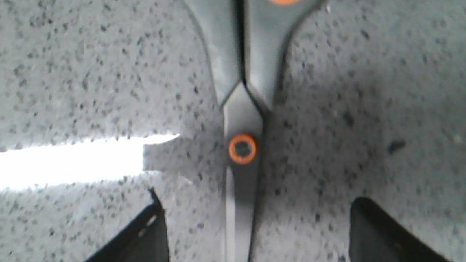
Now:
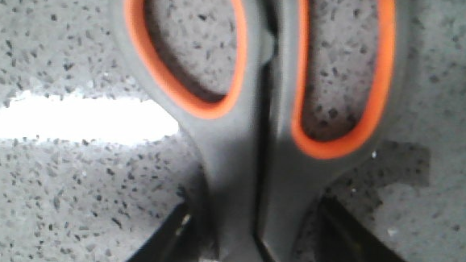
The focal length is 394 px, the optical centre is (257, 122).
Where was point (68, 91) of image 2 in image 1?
out of view
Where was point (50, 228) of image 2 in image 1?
[81, 107]
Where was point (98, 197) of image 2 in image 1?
[118, 75]
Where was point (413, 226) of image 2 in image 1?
[370, 64]
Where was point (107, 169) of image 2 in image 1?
[122, 49]
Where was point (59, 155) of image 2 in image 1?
[84, 42]
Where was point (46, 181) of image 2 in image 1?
[75, 66]
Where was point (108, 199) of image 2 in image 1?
[125, 75]
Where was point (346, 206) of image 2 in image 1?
[314, 55]
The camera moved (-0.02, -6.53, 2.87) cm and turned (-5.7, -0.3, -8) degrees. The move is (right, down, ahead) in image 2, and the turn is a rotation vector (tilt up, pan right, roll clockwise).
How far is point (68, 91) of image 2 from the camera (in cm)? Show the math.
In image 1: out of view, so can't triangulate
Estimated depth ≈ 11.8 cm
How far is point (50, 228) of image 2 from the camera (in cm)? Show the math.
In image 1: (81, 107)
Lens distortion: small
Without the rotation = (81, 107) rotated by (5.7, 0.3, 8) degrees = (88, 43)
Shift in y = 43 - 228 = -185 px
Pixels from centre = 43 - 122 = -79 px
Depth = (focal length * move down - pixels from centre * move ahead) / shift = (394 * (-6.53) - (-79) * 2.87) / (-185) = (-2572.82 - (-226.73)) / (-185) = -2346.09 / (-185) = 12.7 cm
